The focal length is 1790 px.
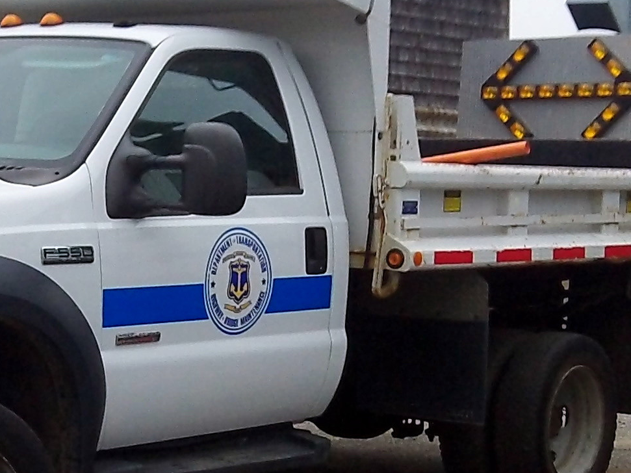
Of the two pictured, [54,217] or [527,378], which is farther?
[527,378]

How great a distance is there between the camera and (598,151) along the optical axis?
918 cm

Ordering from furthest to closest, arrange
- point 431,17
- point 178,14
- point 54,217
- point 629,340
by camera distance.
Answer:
point 431,17, point 629,340, point 178,14, point 54,217

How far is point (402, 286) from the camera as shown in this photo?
7.70 metres

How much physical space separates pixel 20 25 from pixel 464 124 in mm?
3631

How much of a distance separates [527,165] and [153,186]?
10.4ft

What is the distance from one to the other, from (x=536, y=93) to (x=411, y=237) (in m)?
2.76

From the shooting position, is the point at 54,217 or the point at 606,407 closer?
the point at 54,217

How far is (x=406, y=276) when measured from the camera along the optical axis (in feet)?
25.0

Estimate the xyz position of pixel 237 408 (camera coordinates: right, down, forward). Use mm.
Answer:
(-284, 628, 6552)

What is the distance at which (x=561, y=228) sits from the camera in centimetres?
819

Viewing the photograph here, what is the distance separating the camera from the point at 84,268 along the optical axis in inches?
230

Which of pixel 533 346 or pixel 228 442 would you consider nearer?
pixel 228 442

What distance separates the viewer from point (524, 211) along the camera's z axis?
792cm

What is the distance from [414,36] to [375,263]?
13.0 metres

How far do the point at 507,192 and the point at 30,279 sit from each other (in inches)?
110

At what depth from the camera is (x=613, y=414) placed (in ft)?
28.4

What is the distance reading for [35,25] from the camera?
23.0ft

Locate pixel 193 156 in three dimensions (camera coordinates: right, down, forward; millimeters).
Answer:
(-401, -264, 5928)

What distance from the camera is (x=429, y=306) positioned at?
7.76 metres

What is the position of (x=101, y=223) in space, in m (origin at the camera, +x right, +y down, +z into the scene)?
(-0.71, -0.04, 5.94)

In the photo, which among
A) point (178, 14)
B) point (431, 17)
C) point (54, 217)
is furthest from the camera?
point (431, 17)

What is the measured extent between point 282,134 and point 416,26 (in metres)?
13.1
